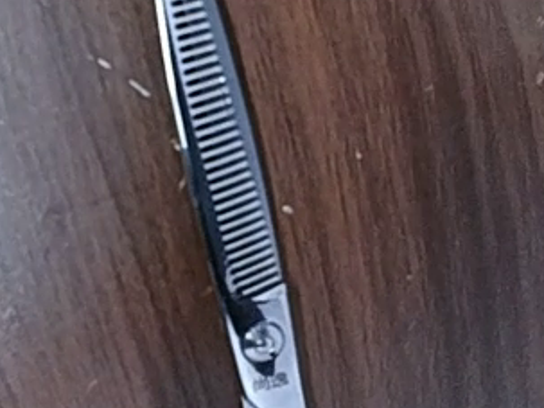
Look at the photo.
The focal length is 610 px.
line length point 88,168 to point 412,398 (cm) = 9
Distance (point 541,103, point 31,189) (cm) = 10
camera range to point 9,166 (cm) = 10
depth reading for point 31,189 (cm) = 10
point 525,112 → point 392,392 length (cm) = 7
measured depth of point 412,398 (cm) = 13
